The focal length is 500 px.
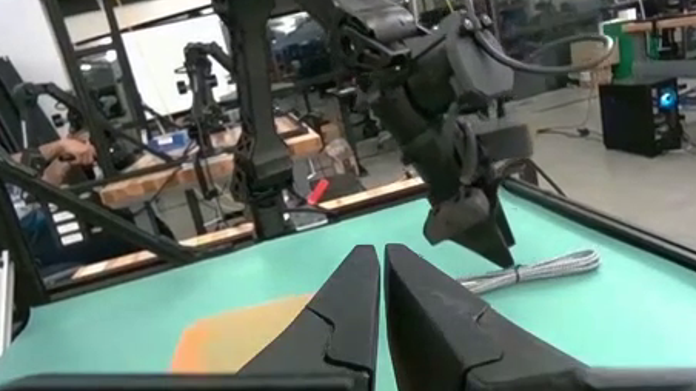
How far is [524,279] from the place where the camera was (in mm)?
485

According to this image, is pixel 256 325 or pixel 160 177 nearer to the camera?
pixel 256 325

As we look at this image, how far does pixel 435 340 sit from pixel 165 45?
429.1 cm

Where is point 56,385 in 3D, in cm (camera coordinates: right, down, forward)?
(-2.0, 1.3, 3.4)

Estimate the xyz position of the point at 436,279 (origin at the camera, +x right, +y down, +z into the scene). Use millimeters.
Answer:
(15, 14, 86)

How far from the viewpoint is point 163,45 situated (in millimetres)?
3910

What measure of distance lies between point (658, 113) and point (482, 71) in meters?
3.060

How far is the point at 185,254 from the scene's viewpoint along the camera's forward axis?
731mm

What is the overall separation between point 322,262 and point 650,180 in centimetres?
257.1

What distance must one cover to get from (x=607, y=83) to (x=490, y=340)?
3.565 meters

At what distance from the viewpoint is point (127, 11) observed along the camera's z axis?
3.781 meters

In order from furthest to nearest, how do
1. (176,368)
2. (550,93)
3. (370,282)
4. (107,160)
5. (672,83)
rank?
(550,93)
(672,83)
(107,160)
(176,368)
(370,282)

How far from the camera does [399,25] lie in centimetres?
45.3

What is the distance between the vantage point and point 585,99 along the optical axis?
4.585 metres

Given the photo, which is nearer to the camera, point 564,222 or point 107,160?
point 564,222

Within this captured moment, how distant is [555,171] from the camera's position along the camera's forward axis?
10.167 feet

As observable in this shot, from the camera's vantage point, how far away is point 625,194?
252.1 cm
